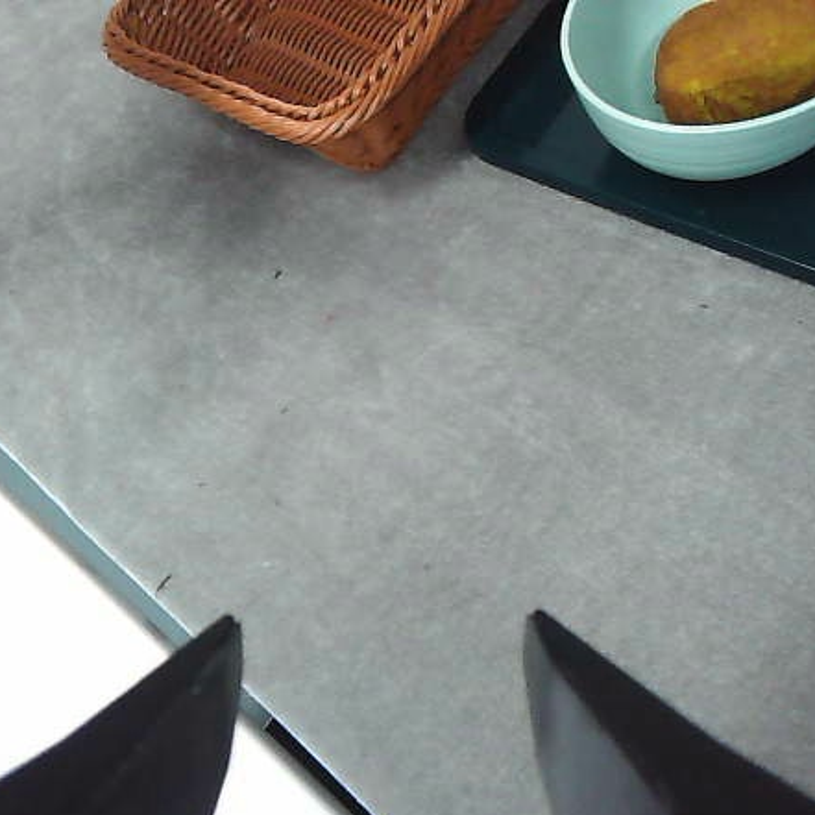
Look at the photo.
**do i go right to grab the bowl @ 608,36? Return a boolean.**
true

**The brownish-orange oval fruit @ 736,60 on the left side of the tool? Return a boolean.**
false

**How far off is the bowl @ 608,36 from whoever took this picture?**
13.7 inches

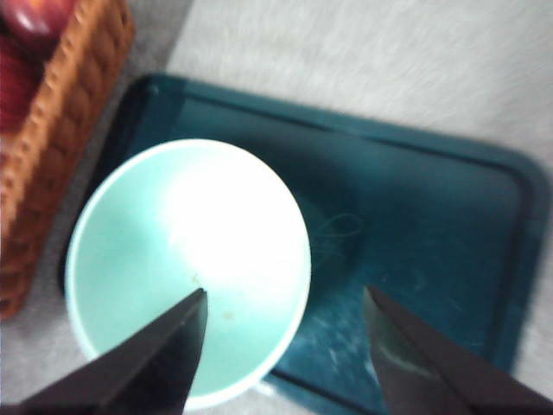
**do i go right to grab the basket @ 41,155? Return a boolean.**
false

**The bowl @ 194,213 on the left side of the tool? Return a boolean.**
true

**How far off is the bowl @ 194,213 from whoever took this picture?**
9.2 inches

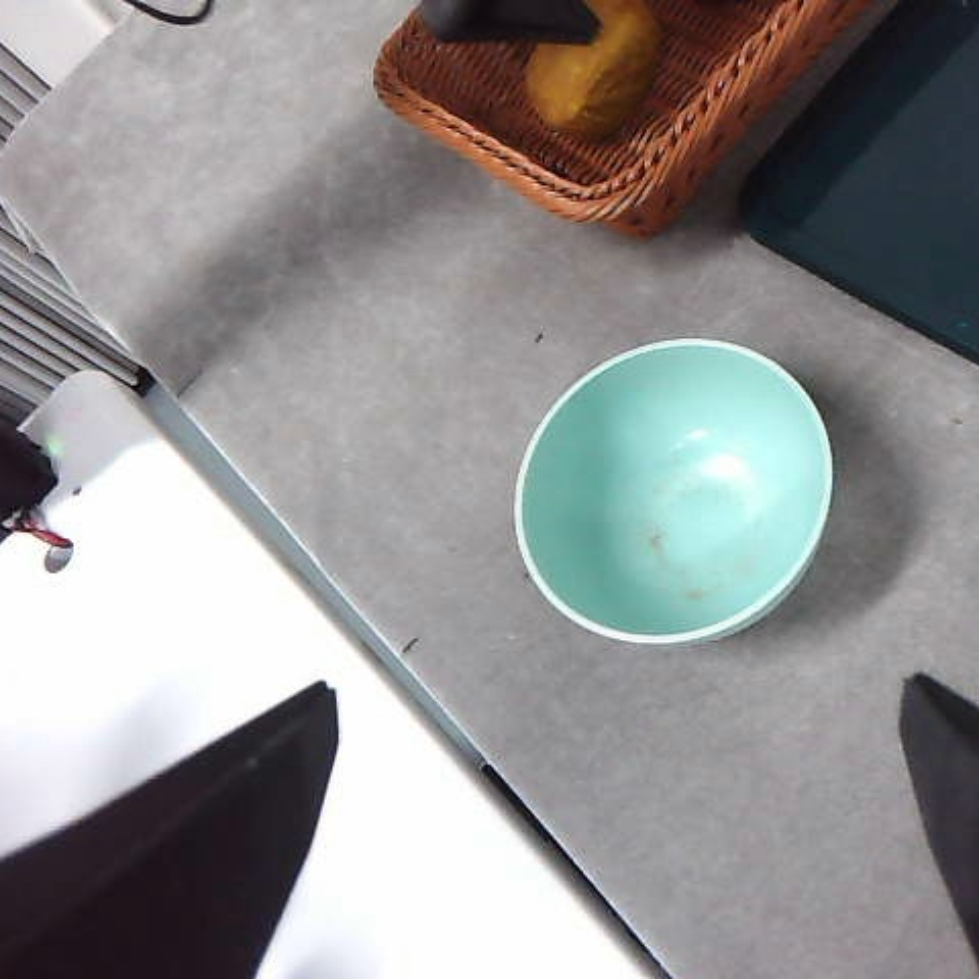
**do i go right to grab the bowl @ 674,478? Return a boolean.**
true

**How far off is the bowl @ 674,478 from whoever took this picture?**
15.4 inches

